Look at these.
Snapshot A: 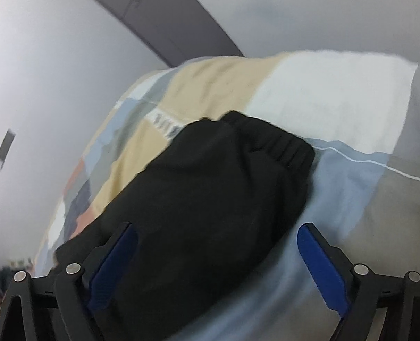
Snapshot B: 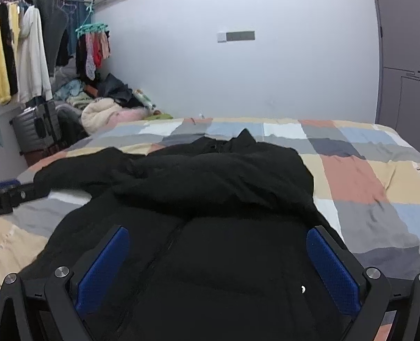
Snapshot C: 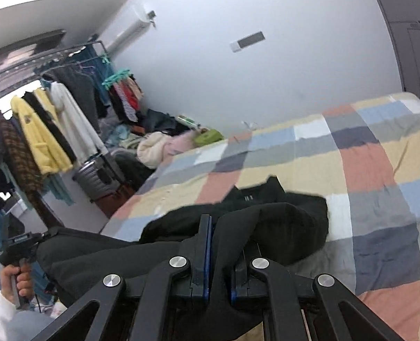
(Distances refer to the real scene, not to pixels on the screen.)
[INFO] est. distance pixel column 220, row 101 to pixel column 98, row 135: 127cm
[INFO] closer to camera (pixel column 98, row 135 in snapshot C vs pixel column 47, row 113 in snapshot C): Pixel column 47, row 113 in snapshot C
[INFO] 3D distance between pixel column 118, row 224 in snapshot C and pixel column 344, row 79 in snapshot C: 215cm
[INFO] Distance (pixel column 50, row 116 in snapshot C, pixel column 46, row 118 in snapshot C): 4cm
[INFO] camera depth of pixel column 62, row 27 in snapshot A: 104cm
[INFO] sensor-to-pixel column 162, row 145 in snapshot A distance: 27cm
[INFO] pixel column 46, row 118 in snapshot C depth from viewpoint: 114cm
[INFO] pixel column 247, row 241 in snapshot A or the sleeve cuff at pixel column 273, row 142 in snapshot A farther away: The sleeve cuff at pixel column 273, row 142 in snapshot A
